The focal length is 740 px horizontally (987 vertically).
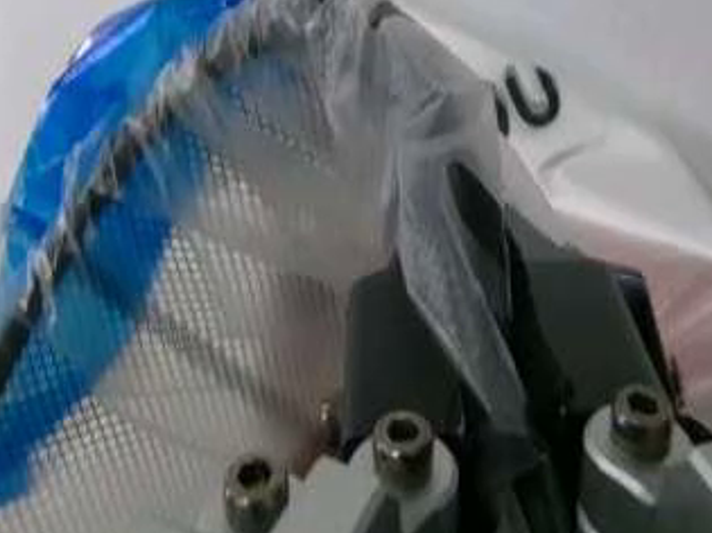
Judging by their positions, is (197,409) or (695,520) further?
(197,409)

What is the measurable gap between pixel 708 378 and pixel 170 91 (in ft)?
0.90

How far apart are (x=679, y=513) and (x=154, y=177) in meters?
0.15

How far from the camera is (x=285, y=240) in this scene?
19.5cm

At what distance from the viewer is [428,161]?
12.8 centimetres

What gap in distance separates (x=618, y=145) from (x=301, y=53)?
0.25 m

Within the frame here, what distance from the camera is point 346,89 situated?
0.15 m

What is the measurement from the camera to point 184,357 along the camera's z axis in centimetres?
22.1

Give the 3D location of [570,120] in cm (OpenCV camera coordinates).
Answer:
(11.3, -5.8, 38.2)

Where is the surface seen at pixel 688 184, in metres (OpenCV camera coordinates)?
(0.162, -0.030, 0.350)

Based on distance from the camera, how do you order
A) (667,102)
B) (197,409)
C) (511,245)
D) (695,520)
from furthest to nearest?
(667,102) > (197,409) > (511,245) > (695,520)

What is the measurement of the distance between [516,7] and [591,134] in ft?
0.26

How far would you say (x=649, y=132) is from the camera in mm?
372

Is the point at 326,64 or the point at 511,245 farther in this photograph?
the point at 326,64

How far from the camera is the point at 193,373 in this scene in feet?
0.73

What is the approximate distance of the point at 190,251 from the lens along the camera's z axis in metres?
0.21

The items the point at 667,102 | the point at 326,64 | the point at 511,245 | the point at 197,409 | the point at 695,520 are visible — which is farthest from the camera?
the point at 667,102

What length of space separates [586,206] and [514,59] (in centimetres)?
7.9

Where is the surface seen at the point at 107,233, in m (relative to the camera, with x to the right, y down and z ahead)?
(-0.070, -0.007, 0.208)

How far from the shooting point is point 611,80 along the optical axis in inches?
15.59

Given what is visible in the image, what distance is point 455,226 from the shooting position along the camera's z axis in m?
0.12

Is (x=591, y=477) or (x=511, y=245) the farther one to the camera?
(x=511, y=245)
